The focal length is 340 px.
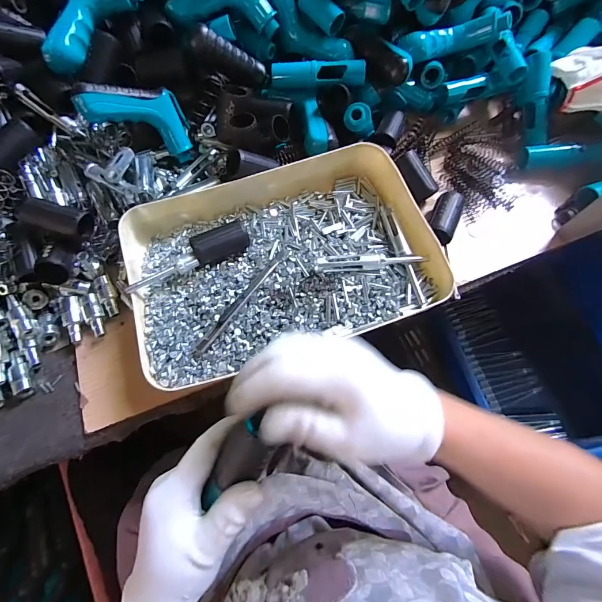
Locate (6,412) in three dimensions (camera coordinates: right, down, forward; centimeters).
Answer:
(-31.1, 11.6, 35.2)

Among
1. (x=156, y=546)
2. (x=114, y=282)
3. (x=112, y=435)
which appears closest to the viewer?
(x=156, y=546)

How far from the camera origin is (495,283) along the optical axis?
67.8cm

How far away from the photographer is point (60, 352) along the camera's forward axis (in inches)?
14.95

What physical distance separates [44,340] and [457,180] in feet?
1.785

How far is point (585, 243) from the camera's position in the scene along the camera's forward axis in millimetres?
607

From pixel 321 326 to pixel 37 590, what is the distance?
67.5 centimetres

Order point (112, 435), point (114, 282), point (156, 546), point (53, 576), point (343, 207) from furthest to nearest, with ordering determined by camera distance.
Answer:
point (53, 576)
point (343, 207)
point (114, 282)
point (112, 435)
point (156, 546)

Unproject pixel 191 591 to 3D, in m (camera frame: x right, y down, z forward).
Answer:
(-0.074, 0.194, 0.238)

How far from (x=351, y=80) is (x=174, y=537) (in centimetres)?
50.6

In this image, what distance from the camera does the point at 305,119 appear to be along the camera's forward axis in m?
0.432

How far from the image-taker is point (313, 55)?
17.50 inches

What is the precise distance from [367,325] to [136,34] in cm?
45.8

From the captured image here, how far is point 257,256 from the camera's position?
38.8 centimetres

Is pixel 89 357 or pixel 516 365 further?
pixel 516 365

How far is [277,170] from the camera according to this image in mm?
403

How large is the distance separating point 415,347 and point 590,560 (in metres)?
0.480

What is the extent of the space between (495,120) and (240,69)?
38.1 cm

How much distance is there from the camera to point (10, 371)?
352 millimetres

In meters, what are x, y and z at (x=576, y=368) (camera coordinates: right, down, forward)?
(0.653, 0.156, 0.856)

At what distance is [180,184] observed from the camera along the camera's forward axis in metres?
0.422

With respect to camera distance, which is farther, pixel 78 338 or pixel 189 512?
pixel 78 338

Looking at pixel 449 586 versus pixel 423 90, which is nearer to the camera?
pixel 449 586
